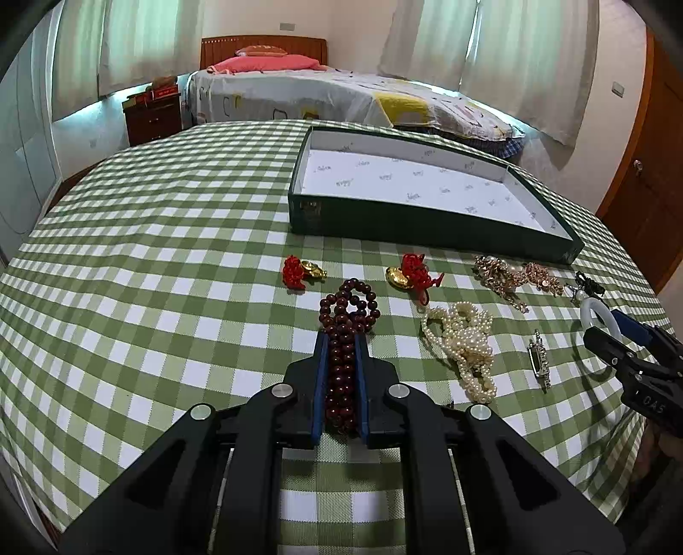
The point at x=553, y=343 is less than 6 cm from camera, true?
no
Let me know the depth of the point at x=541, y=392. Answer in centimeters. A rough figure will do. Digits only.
12
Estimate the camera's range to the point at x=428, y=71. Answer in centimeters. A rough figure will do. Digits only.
145
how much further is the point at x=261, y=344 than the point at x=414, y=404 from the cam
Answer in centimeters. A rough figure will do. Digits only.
6
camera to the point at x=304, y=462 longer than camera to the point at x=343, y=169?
no
